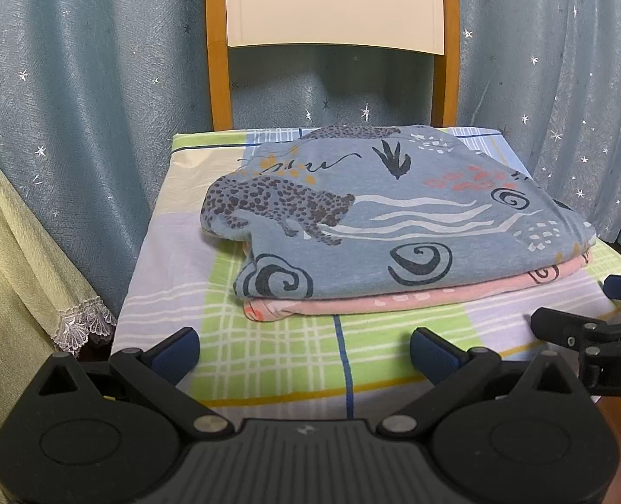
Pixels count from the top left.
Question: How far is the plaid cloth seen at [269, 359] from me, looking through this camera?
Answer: About 14.1 centimetres.

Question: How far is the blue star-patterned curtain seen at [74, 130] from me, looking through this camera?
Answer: About 38.6 centimetres.

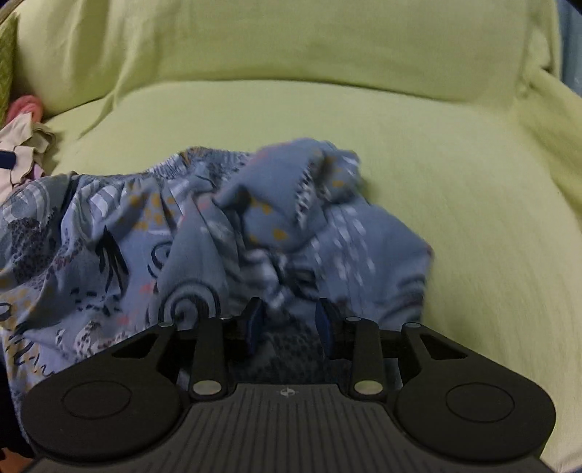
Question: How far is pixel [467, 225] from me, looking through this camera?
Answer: About 21.5 centimetres.

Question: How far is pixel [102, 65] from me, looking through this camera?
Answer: About 39.2 centimetres.

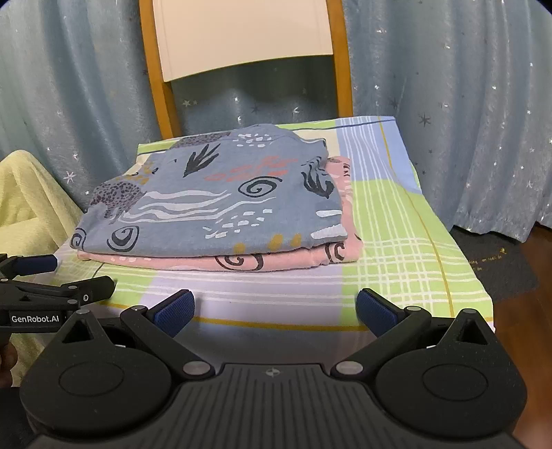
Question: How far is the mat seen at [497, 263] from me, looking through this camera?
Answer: About 58.2 centimetres.

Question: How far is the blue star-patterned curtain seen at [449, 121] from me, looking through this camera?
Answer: About 38.6 centimetres.

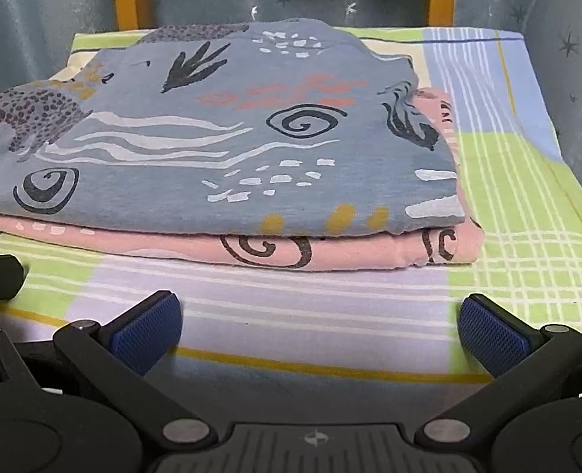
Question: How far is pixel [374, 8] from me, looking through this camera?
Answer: About 47.5 centimetres.

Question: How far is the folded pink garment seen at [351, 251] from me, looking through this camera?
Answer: About 15.3 centimetres.

